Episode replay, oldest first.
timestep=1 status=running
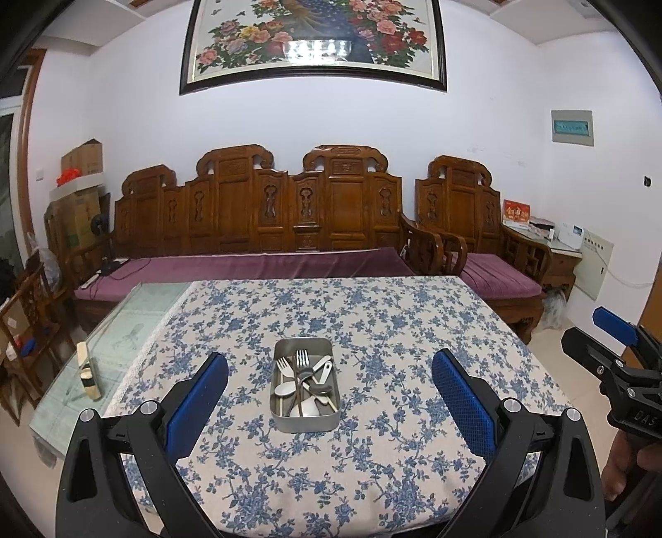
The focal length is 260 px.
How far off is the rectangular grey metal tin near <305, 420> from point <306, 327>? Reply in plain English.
The distance separating point <306, 327> and the rectangular grey metal tin near <305, 420> is roughly 32.6 centimeters.
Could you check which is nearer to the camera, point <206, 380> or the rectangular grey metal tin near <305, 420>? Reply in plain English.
Of point <206, 380> and the rectangular grey metal tin near <305, 420>, the one in front from the camera's view is point <206, 380>.
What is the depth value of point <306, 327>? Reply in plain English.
The distance between the camera and point <306, 327> comes out to 68.2 centimeters.
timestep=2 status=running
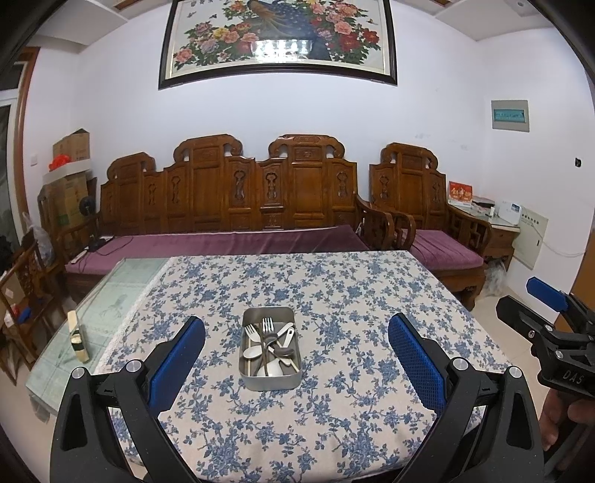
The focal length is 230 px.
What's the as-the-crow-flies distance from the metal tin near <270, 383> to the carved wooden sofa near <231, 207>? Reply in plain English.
The distance of the metal tin near <270, 383> from the carved wooden sofa near <231, 207> is about 132.4 centimeters.
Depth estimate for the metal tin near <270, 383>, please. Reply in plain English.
Measured from the camera, the metal tin near <270, 383> is 38.1 centimeters away.
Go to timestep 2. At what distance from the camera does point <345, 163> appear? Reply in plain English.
The distance from the camera to point <345, 163> is 150.2 centimeters.
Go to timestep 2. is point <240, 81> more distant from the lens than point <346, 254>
yes
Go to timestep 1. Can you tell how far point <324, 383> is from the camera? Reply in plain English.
Relative to the camera, point <324, 383> sits at a depth of 47.7 centimeters.
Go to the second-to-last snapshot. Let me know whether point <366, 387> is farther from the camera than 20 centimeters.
yes
